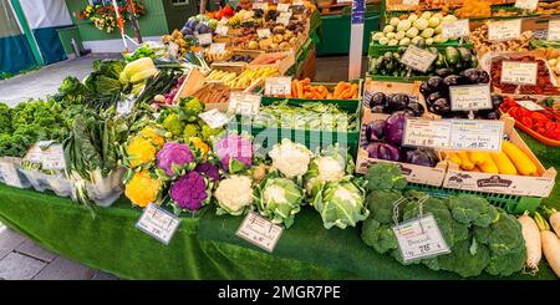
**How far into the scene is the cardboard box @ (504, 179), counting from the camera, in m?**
1.34

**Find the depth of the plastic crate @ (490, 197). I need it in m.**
1.41

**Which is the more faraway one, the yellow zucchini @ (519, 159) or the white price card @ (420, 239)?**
yellow zucchini

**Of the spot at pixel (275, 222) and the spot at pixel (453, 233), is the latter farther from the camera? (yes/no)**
No.

